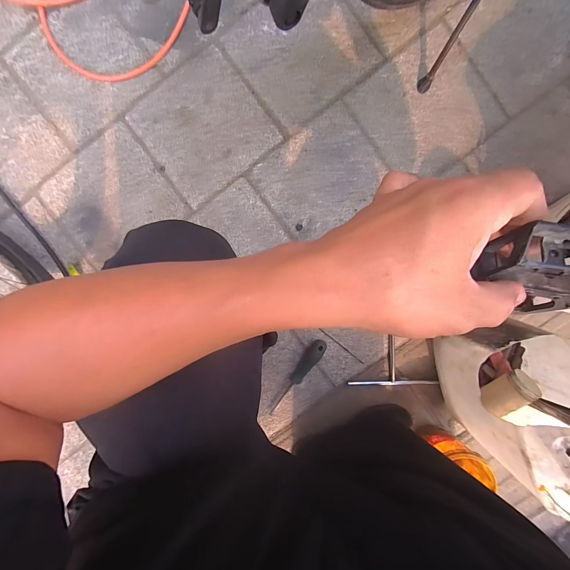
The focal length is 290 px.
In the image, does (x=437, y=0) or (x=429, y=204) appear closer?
(x=429, y=204)

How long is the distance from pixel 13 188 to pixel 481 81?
3.292ft

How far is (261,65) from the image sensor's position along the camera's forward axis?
0.594 meters

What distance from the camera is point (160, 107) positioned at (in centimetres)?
61.2

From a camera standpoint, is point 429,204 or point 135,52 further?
point 135,52

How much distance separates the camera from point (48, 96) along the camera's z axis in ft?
2.012

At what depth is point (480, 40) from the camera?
0.571 m

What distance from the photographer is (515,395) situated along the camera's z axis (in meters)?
0.536

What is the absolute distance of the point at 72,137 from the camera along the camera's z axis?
2.039 feet

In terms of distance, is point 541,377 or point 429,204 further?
point 541,377

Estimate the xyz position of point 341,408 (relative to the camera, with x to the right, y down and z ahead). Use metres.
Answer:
(0.127, 0.281, 0.661)

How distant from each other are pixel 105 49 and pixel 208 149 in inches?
11.47

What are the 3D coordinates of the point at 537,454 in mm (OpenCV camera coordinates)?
(334, 223, 385)

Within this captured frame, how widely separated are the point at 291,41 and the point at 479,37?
368 millimetres

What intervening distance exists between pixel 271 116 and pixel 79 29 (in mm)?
429

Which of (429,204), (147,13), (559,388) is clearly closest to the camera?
(429,204)

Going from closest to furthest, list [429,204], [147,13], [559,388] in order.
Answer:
[429,204] < [559,388] < [147,13]

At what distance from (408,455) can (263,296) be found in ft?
1.604

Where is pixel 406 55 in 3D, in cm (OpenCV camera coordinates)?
(24.4, -46.0, 58.5)

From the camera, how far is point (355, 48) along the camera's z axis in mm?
589

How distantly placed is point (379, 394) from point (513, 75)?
2.325 feet

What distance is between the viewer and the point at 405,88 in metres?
0.595

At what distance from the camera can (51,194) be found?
62.9cm
